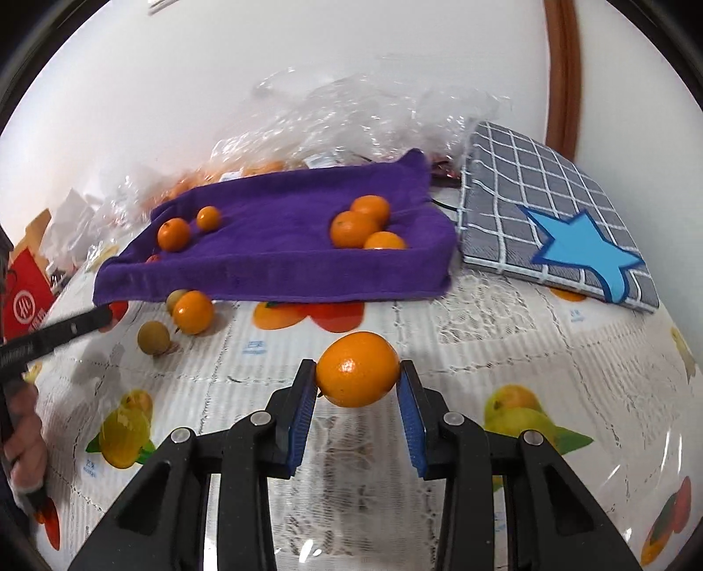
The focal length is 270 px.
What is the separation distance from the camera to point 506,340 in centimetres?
16.1

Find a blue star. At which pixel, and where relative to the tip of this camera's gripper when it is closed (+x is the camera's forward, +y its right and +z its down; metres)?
[556, 223], offset (0.099, 0.217, -0.118)

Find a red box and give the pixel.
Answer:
(24,294)

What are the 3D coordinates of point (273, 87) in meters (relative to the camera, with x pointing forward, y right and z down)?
(0.294, -0.124, -0.311)

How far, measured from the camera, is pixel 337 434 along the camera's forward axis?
0.417ft

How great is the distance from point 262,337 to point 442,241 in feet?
0.47

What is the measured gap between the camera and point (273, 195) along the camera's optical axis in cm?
34.4

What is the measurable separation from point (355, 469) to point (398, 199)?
0.26m

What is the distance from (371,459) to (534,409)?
0.319ft

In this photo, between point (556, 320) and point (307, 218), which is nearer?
point (556, 320)

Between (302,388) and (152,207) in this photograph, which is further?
(152,207)

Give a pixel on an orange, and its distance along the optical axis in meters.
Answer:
(357, 370), 0.101 meters

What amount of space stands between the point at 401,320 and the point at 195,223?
12.29 inches

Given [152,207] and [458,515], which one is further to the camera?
[152,207]

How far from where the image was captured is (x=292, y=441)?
67mm

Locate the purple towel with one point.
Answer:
(281, 246)

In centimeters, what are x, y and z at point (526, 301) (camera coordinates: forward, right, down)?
(18.3, 13.3, 0.2)

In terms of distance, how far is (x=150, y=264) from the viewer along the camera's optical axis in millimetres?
196

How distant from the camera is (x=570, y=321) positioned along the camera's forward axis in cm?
16.4

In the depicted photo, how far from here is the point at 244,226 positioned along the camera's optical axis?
0.953 feet

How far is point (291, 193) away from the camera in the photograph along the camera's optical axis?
0.34 m
